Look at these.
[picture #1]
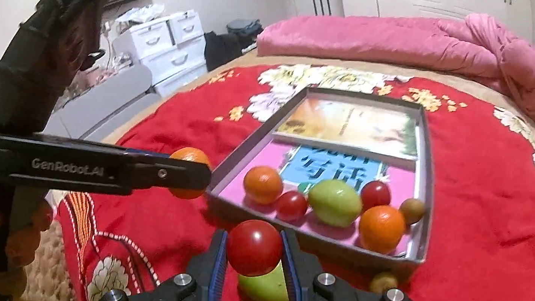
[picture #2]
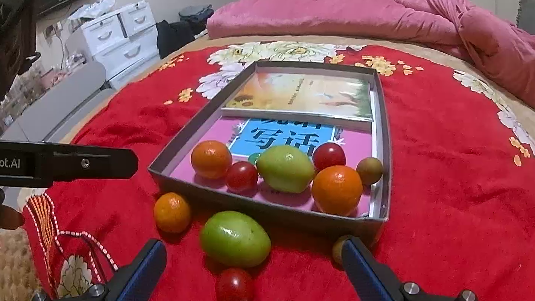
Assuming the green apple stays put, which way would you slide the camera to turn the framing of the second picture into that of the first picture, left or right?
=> left
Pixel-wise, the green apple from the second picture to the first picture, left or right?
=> right
